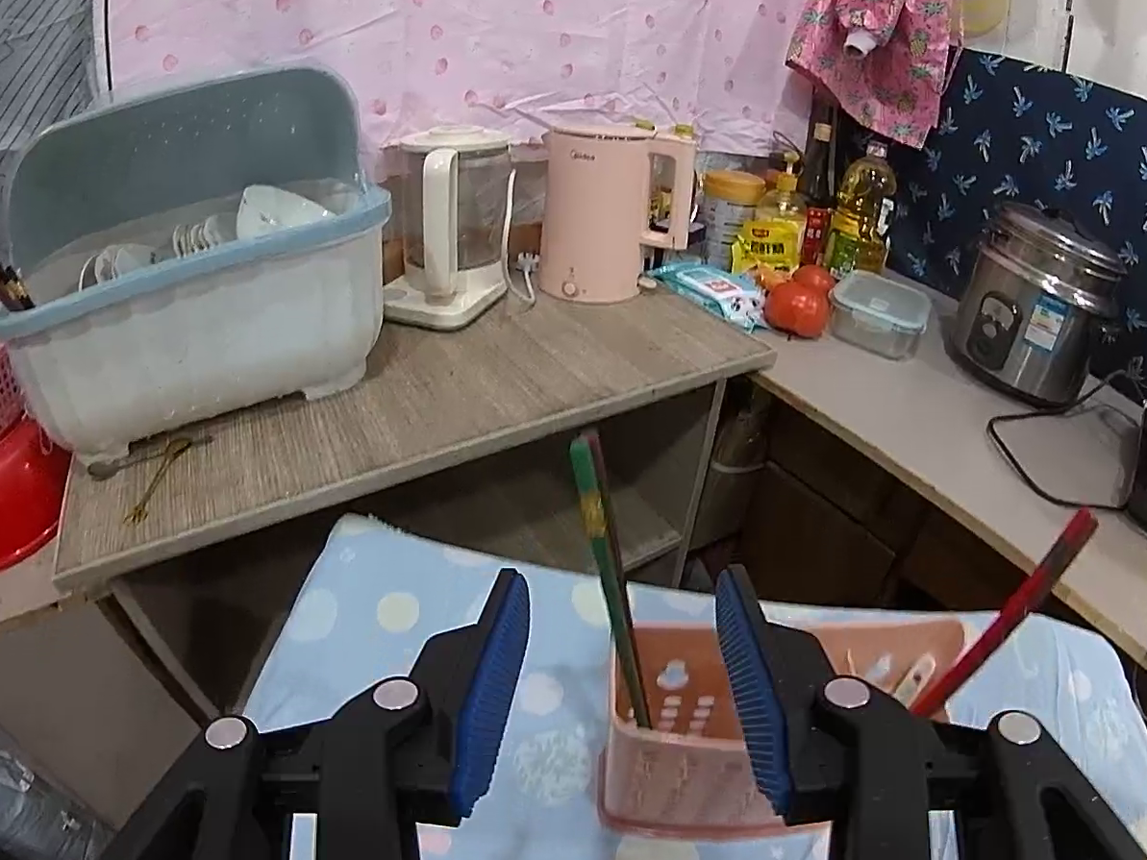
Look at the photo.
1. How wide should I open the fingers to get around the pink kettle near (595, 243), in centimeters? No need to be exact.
Approximately 19 centimeters
